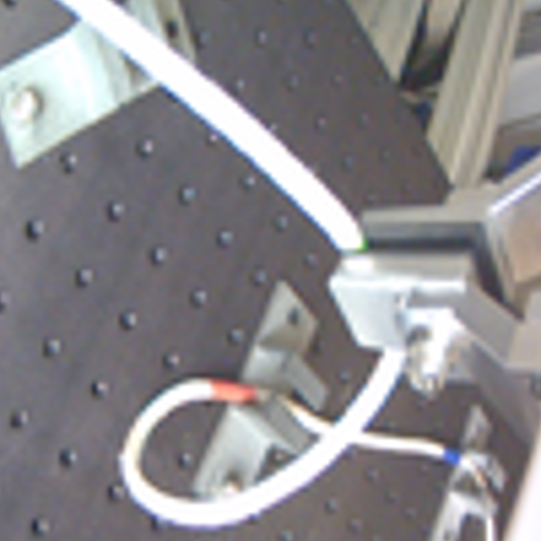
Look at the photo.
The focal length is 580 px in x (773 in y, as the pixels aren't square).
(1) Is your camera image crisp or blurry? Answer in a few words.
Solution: Blurry, with soft edges.
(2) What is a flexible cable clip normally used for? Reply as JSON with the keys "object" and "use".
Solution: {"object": "cable clip", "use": "holding a cable in place and keeping it tidy"}
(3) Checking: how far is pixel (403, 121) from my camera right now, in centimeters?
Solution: about 35.2 centimeters
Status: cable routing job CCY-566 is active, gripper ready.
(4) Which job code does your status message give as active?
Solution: The active job code is CCY-566.
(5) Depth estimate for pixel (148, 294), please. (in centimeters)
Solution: about 24.1 centimeters
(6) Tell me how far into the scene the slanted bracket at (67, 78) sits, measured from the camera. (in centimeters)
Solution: about 21.2 centimeters
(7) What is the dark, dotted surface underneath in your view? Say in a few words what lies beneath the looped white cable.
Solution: A dark board with rows of holes.
